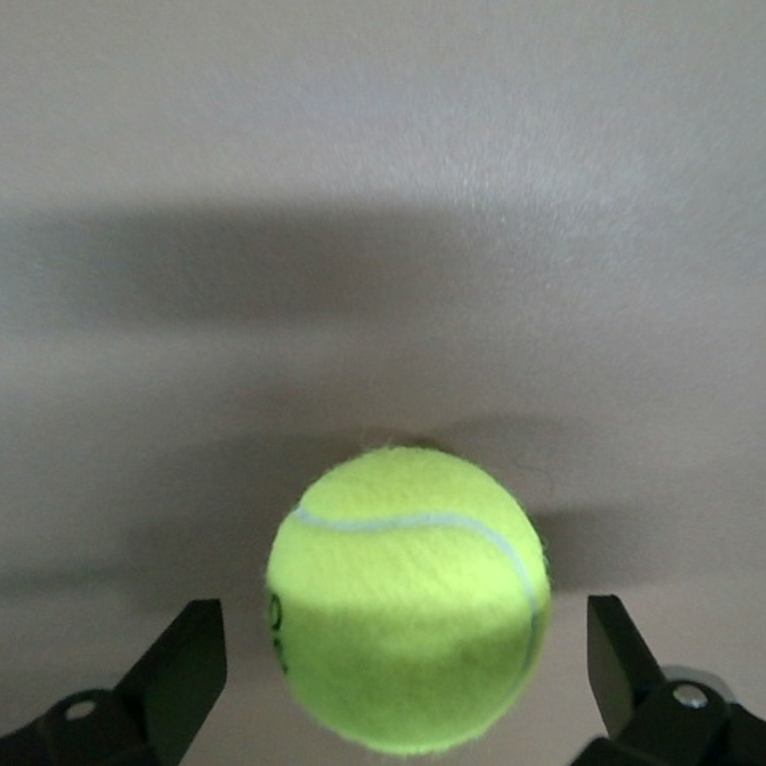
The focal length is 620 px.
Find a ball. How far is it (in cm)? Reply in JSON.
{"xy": [409, 586], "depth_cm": 12.2}
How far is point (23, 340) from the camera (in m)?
0.16
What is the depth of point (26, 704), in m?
0.18
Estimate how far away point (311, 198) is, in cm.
15.5
